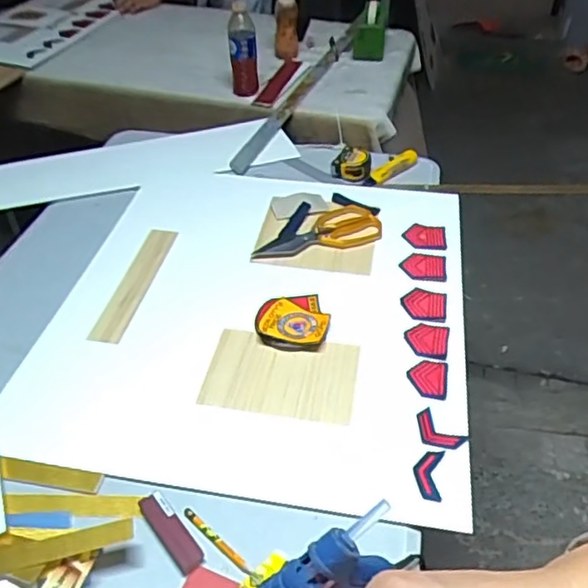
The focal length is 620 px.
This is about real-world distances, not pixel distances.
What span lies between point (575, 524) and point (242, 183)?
1.10m

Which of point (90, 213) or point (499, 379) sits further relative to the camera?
point (499, 379)

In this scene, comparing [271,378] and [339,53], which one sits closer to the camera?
[271,378]

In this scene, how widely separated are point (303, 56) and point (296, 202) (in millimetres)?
736

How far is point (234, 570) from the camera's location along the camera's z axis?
0.62m

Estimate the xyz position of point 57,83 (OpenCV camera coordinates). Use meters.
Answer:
(-0.580, -0.516, 1.513)

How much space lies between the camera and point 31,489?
2.253 ft

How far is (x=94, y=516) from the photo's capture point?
2.183 feet

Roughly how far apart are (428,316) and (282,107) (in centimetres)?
70.1

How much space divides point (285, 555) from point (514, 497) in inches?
40.72

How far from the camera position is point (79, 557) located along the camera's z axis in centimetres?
60.2

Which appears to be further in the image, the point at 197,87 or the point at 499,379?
the point at 499,379

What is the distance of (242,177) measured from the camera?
1.19 m

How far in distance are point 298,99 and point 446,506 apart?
1010mm

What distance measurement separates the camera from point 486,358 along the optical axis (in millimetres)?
1828

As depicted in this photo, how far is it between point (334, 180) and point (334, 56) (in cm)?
64.1

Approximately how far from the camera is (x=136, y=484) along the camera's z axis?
0.69 metres

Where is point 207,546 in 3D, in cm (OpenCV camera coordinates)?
(-9.0, 26.1, 63.7)

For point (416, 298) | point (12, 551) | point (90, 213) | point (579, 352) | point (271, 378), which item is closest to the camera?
point (12, 551)

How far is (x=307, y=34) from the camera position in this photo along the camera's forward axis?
68.22 inches

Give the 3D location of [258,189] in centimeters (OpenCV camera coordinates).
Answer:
(-6.8, -20.2, 119.6)

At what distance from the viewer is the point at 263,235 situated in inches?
42.02

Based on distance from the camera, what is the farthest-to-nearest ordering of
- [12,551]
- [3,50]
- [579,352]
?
[579,352] > [3,50] > [12,551]
